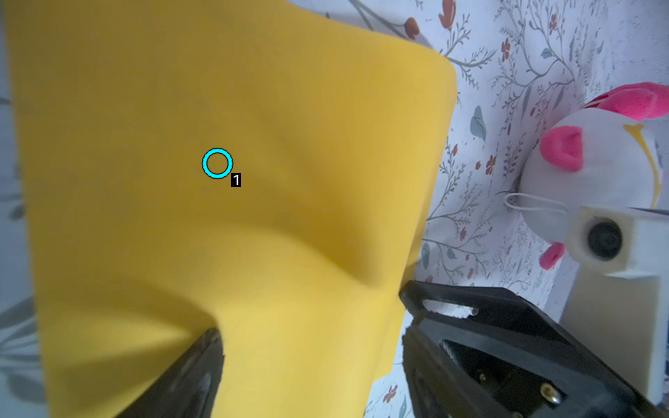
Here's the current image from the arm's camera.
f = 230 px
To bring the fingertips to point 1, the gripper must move 0.033 metres to the left, 0.064 metres up and 0.018 metres forward.
